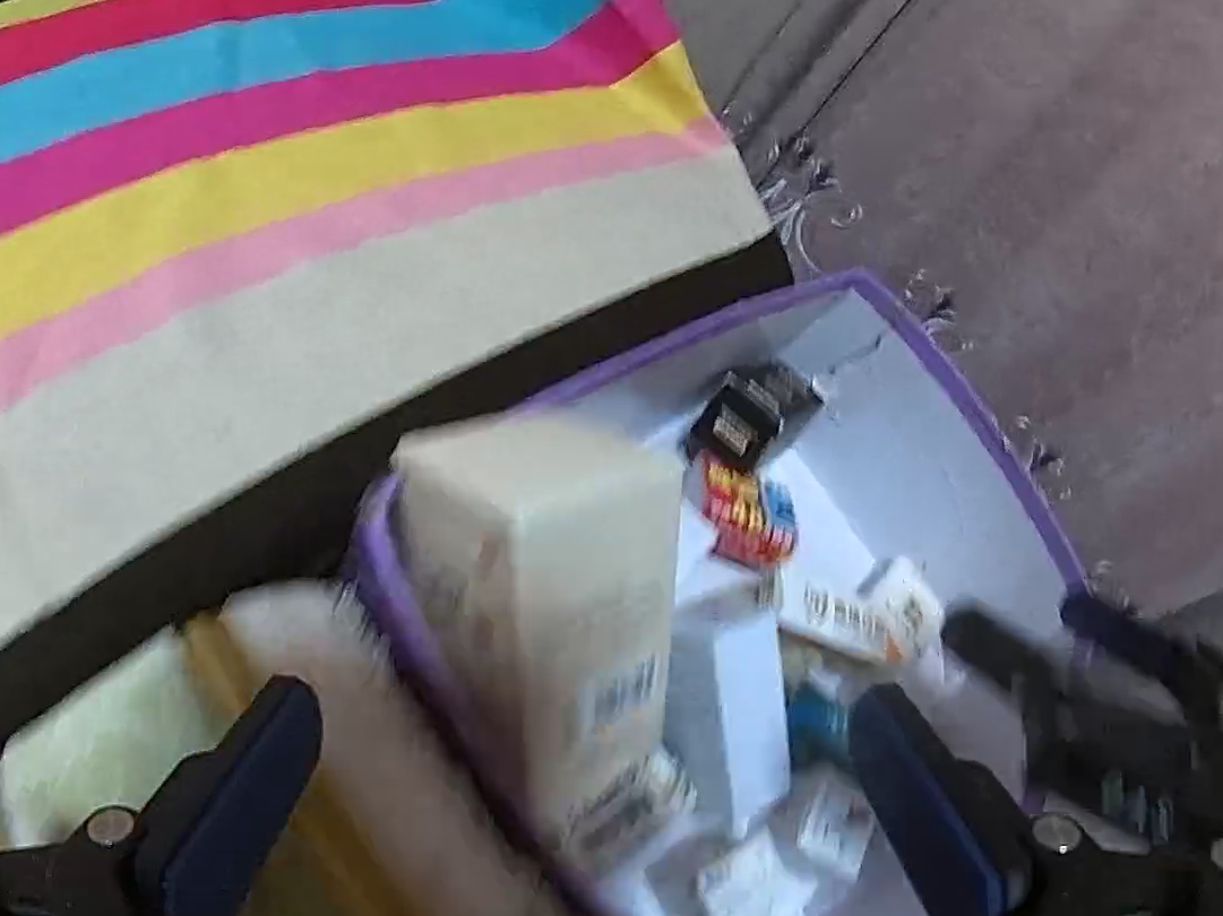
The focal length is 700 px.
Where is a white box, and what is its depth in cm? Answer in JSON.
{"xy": [535, 525], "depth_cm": 13.9}
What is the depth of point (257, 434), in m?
0.170
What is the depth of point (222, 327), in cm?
17.9
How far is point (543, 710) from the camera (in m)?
0.157
